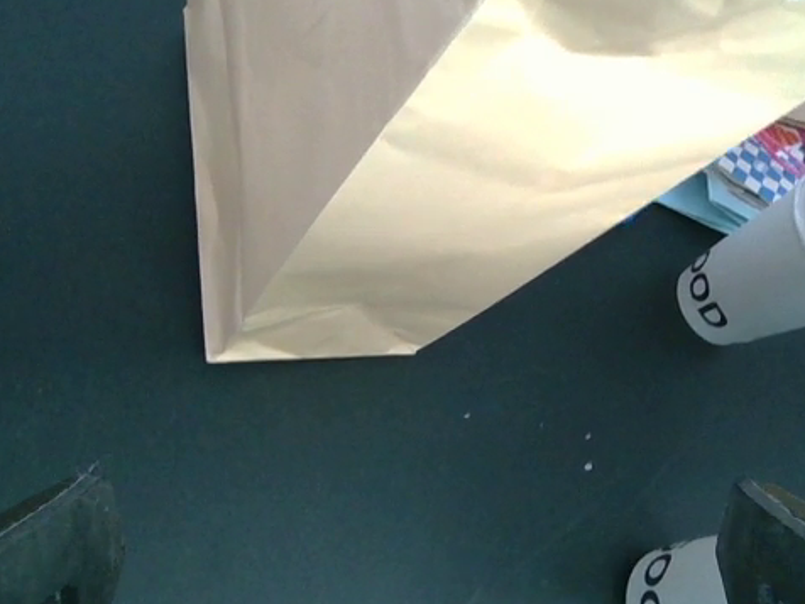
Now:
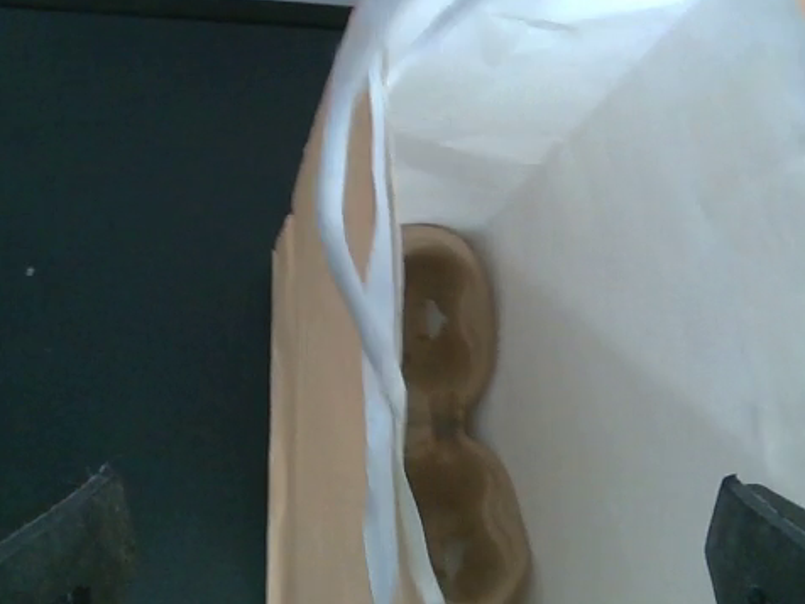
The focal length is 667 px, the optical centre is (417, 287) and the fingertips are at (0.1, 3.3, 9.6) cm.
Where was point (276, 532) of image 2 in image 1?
[209, 261]
